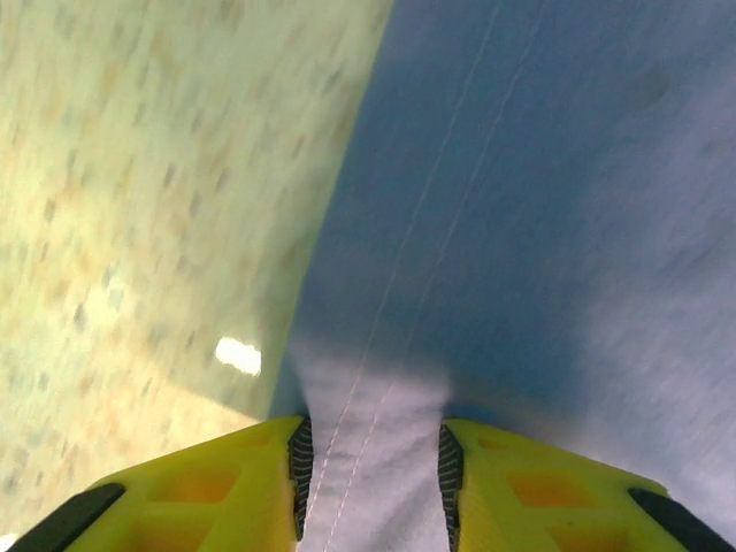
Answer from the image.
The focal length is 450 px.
In this image, the depth of the surface at x=468, y=182 is roughly 76 mm.
The image puts the surface at x=514, y=81 at a depth of 71 mm.
The range from the camera to the surface at x=552, y=68 is 69 mm.
The distance from the camera to the surface at x=174, y=345 comes out to 94 mm.
Seen from the camera, the surface at x=346, y=167 lies at a depth of 78 mm.
The range from the camera to the surface at x=20, y=228 is 90 mm.
The surface at x=514, y=81 lies at a distance from the surface at x=346, y=167 of about 30 mm.
